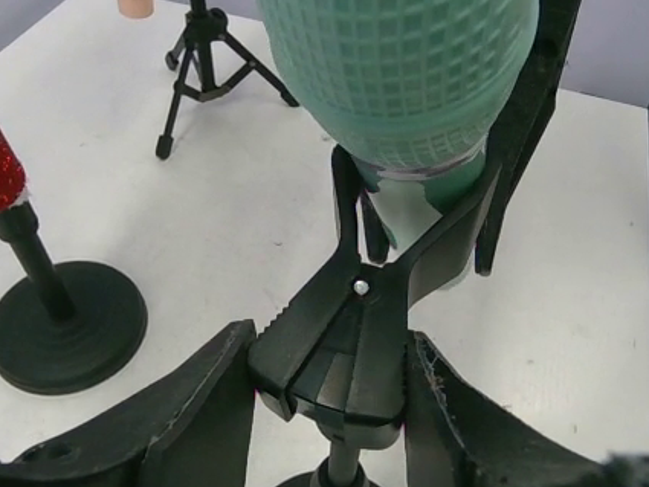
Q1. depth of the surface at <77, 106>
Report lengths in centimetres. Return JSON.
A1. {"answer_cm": 61.9}

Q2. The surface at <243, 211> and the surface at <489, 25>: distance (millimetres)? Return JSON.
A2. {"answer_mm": 439}

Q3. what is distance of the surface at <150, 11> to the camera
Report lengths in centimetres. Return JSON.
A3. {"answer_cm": 45.0}

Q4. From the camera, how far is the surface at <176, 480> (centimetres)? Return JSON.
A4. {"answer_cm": 7.4}

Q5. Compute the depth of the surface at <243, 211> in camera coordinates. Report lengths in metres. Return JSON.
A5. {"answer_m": 0.532}

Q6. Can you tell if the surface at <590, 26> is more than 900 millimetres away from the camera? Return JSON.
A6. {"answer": false}

